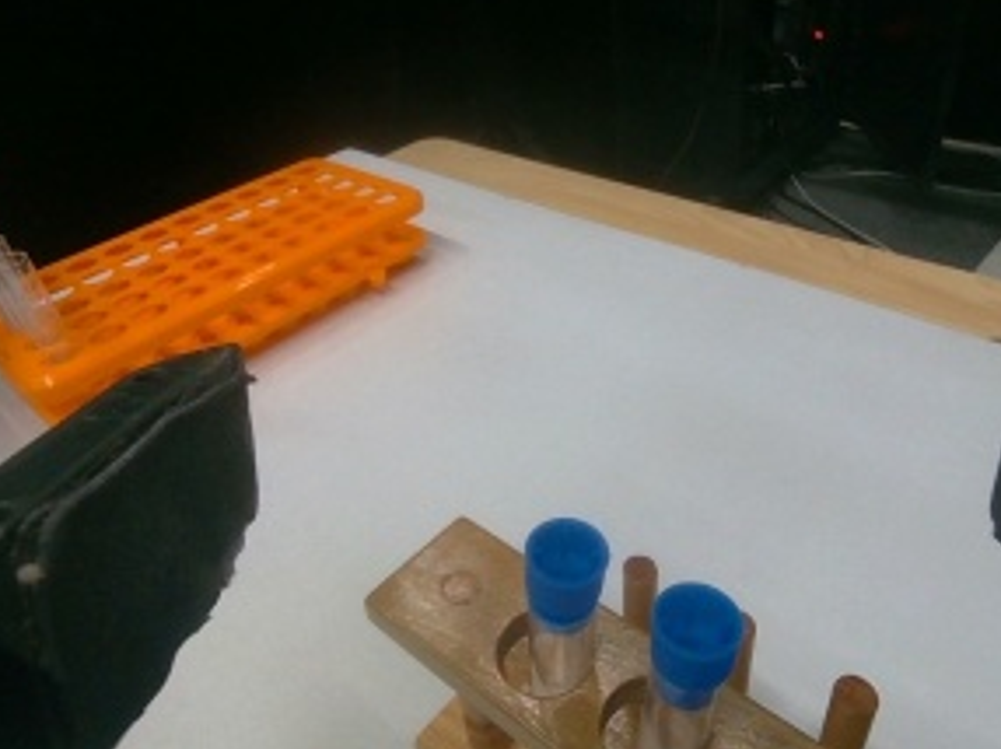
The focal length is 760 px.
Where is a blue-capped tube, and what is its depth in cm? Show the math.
Pixel: (565, 544)
Endpoints: (530, 607), (596, 607)
Apparent size = 596 - 530 = 66 px
Actual size: about 1.3 cm
Depth = focal length * actual size / apparent size = 760 * 1.3 / 66 = 15.0 cm
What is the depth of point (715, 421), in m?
0.353
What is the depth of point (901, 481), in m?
0.313
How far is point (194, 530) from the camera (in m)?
0.075
